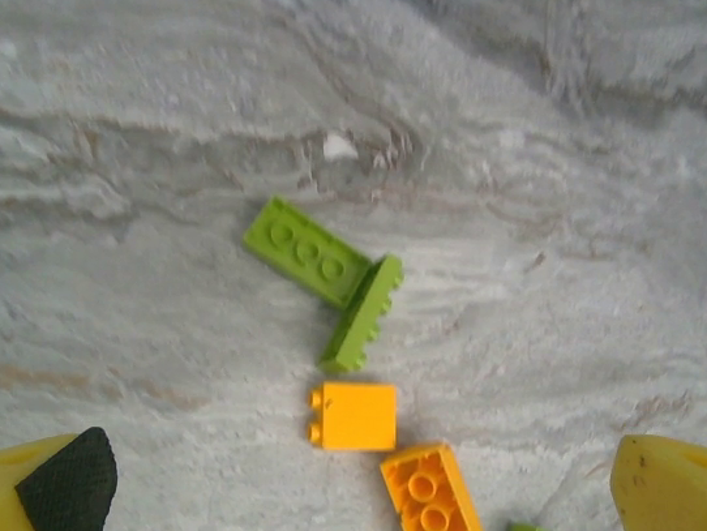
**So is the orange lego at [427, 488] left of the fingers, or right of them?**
Easy: right.

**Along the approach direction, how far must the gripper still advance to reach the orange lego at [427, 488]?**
About 107 mm.

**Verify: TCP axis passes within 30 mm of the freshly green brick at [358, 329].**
No

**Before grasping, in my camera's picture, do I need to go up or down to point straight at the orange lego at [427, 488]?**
Down, in the image.

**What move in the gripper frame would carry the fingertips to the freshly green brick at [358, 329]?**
Go 1 mm to the right, 60 mm down and 141 mm forward.

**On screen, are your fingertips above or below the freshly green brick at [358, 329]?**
The fingertips appear below the freshly green brick at [358, 329] in the 2D image.

